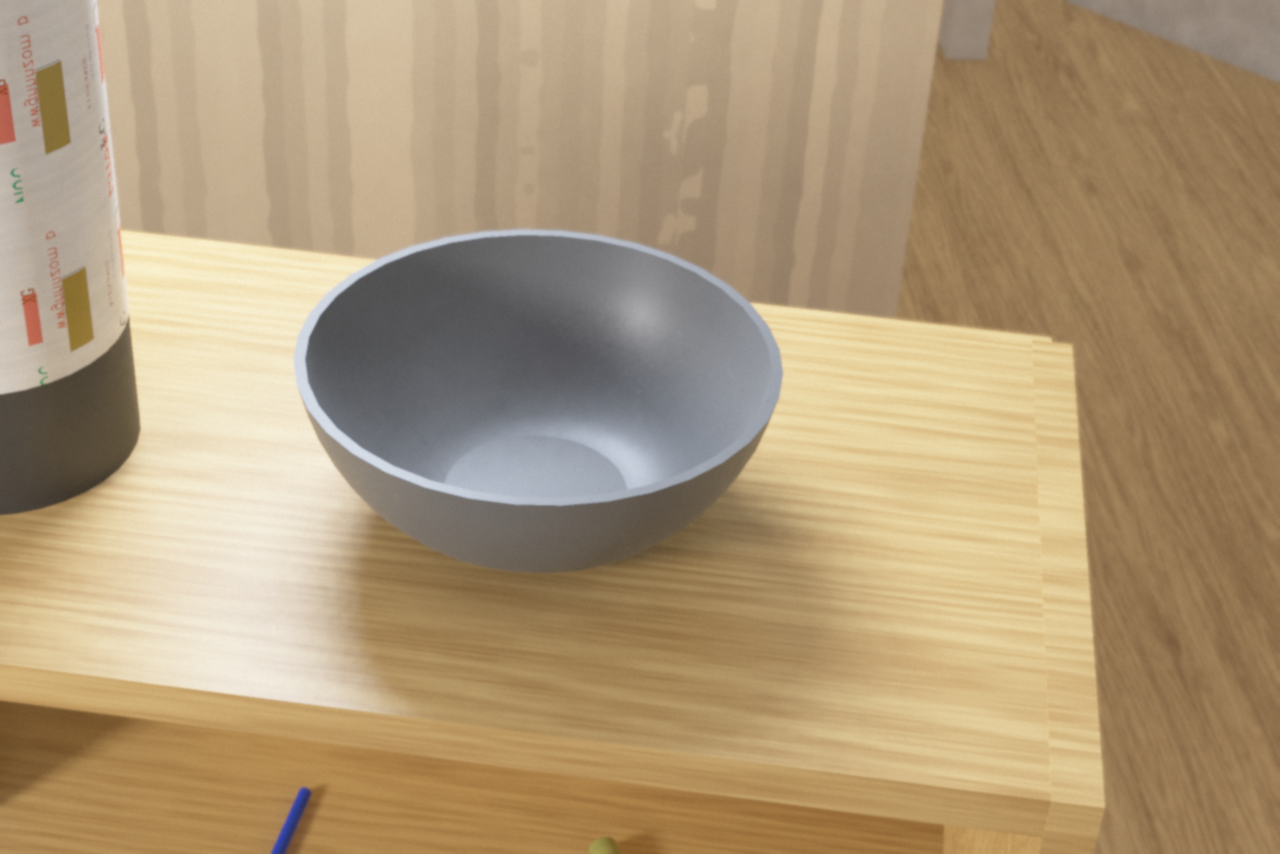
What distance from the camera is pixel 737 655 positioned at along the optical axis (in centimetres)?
54.2

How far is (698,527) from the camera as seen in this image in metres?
0.584

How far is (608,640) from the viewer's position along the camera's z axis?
1.785 ft

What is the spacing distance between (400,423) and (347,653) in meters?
0.085

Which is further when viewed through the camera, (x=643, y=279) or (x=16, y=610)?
(x=643, y=279)

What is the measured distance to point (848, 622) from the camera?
0.555m

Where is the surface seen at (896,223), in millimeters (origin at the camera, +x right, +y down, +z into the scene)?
(155, -123, 1263)

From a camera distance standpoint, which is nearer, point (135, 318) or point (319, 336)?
point (319, 336)

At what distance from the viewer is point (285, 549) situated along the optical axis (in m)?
0.567

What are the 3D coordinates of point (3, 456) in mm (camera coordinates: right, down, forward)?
(-170, 8, 561)

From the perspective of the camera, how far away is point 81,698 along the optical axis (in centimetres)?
52.8

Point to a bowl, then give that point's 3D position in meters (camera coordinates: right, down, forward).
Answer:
[537,394], at (-0.030, -0.010, 0.616)

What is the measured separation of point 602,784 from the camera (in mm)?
779

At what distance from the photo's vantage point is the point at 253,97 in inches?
46.45

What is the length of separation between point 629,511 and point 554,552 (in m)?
0.023

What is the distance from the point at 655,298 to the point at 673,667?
122mm

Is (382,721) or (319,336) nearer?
(382,721)

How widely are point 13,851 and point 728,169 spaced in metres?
0.640
